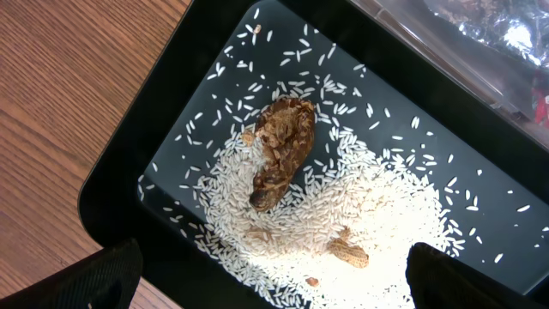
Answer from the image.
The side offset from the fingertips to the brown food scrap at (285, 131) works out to 0.6 cm to the right.
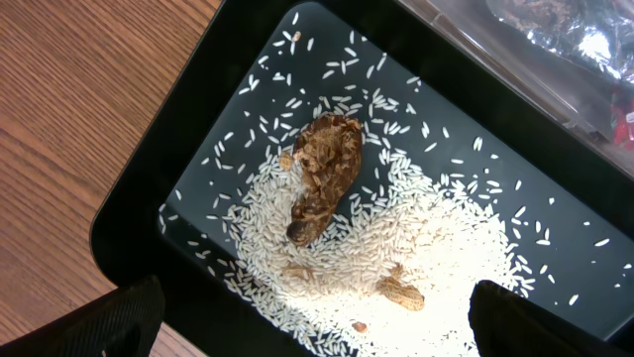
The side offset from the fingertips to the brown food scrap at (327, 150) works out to 0.5 cm to the right.
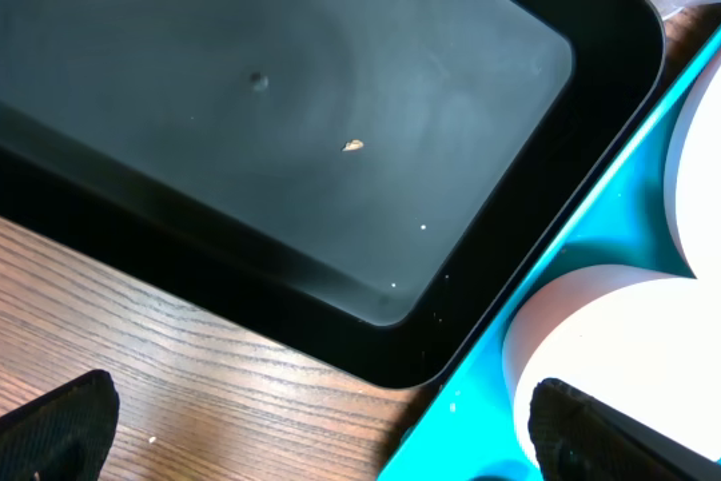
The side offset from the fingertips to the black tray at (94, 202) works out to 11.0 cm to the left.
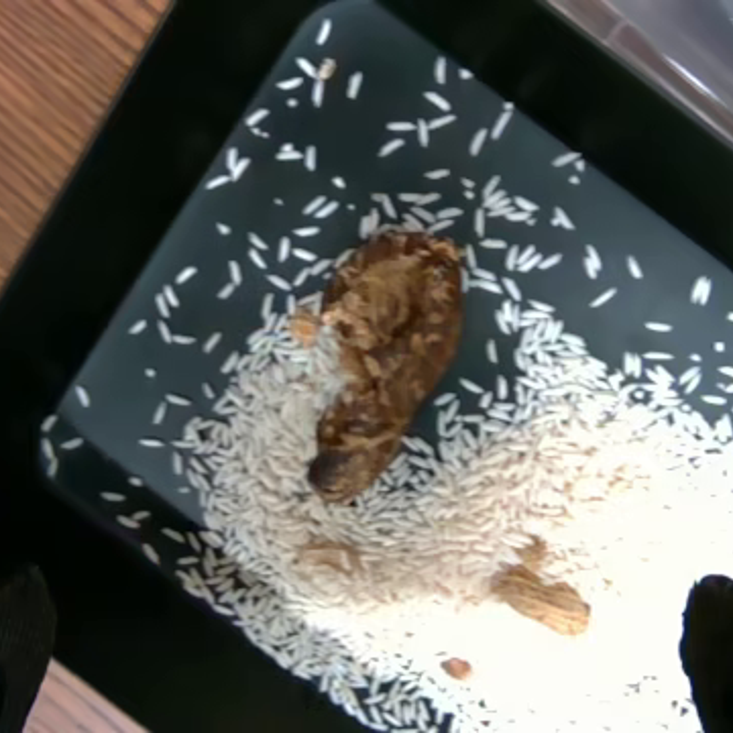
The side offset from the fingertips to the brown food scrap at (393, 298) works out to 0.6 cm to the right.
